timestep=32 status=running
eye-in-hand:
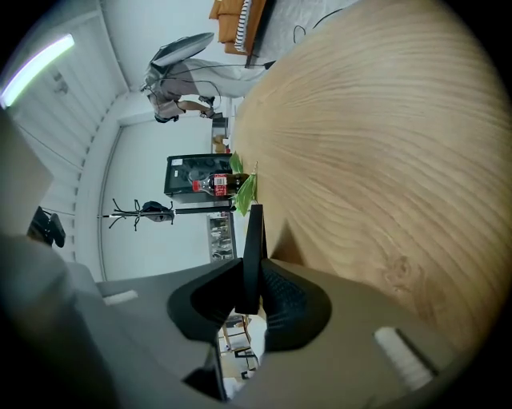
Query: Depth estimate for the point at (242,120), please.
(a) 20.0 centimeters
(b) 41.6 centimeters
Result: b
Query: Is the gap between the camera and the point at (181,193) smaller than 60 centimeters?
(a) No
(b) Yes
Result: a
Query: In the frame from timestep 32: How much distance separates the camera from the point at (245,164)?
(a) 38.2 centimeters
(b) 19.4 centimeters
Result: a
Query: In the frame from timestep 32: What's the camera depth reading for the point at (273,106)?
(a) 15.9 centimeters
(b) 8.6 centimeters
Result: a
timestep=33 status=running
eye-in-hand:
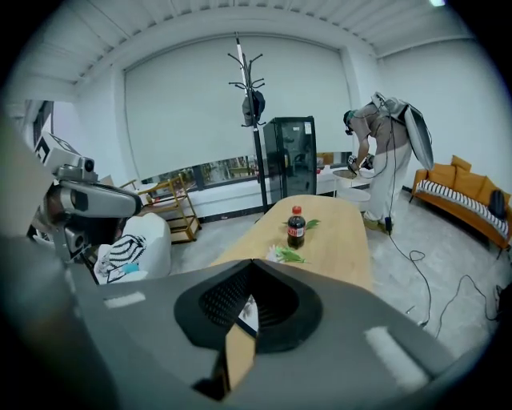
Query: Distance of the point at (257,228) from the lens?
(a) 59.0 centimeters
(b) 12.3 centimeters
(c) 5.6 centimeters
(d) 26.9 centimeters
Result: a
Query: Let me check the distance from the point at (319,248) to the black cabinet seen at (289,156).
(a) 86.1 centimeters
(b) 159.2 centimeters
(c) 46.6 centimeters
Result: a
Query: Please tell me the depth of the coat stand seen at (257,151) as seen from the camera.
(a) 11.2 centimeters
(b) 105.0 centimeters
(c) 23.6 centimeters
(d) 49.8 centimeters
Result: b
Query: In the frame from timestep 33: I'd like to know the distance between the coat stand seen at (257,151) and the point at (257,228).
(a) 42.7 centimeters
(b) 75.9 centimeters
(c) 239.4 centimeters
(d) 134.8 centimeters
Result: b
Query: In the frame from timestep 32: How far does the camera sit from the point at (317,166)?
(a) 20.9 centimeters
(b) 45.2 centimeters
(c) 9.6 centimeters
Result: c
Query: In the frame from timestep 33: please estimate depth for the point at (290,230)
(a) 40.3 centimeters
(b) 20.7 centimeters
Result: a
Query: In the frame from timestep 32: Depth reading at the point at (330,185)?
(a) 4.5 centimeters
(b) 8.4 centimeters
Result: b
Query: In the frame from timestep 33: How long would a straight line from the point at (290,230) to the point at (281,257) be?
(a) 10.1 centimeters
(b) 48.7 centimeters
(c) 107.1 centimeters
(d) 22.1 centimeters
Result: a
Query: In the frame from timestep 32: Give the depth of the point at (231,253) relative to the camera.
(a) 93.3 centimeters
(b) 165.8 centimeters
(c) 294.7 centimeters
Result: b
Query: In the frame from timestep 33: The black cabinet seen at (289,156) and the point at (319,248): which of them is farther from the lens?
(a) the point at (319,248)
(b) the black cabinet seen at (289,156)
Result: b
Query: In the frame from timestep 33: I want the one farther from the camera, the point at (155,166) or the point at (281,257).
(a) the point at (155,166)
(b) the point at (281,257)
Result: a
